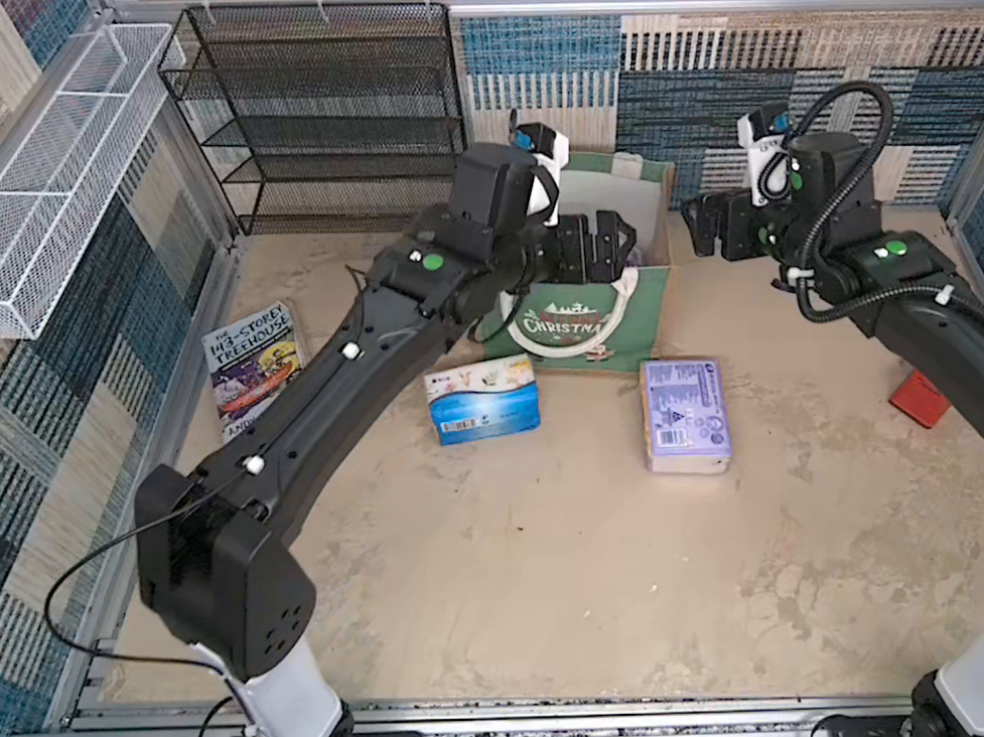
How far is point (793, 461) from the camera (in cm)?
96.5
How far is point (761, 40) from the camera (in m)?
1.042
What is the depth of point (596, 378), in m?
1.040
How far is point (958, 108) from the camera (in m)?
1.125
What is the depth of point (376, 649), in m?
0.830
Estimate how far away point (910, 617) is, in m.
0.842
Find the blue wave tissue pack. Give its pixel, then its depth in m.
(488, 399), 0.922 m
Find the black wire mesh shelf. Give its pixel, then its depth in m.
(292, 108), 1.110 m
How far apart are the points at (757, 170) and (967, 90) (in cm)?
56.7
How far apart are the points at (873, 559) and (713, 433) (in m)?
0.228
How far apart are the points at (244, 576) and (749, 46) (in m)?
0.902
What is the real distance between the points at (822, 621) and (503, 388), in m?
0.445
